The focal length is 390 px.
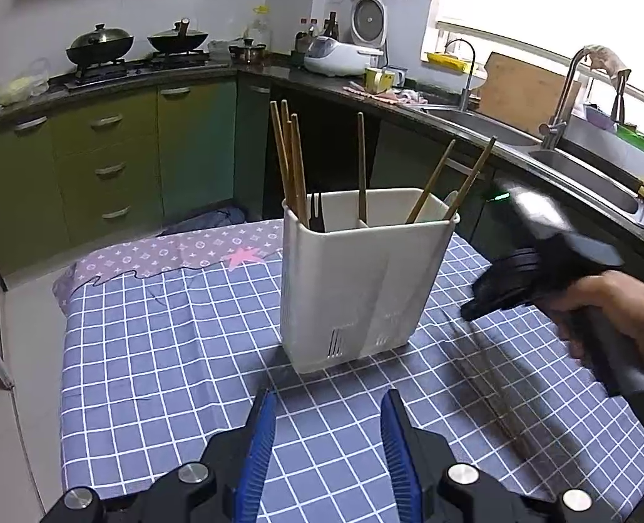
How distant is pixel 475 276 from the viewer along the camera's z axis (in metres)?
0.544

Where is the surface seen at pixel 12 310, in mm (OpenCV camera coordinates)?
(-1359, 165, 1276)

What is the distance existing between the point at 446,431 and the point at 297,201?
0.802ft

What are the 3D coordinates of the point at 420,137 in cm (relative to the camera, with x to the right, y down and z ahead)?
(28.2, -36.3, 105.2)

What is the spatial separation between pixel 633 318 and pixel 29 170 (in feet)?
5.876

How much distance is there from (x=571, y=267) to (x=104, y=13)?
2.218 meters

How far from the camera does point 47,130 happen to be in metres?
1.195

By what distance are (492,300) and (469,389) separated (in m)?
0.100

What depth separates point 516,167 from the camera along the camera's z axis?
33.58 inches

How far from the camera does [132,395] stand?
1.023ft

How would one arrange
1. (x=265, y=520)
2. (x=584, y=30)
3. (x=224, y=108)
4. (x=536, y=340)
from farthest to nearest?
(x=224, y=108) > (x=584, y=30) > (x=536, y=340) > (x=265, y=520)

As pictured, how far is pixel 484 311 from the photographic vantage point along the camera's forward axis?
1.198 feet

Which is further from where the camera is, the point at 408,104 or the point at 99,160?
the point at 99,160

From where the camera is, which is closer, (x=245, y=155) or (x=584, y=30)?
(x=584, y=30)

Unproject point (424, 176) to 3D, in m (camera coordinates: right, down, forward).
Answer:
(0.297, -0.254, 1.091)

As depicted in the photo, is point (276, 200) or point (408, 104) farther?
point (276, 200)

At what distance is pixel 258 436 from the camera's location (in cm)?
9.6

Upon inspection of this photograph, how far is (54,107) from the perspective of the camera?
3.842 feet

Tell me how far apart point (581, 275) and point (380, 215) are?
186mm

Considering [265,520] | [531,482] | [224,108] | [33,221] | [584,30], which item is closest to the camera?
[265,520]

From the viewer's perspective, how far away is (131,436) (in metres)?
0.276

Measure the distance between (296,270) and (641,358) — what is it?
10.70 inches

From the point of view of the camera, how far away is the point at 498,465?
0.290 m
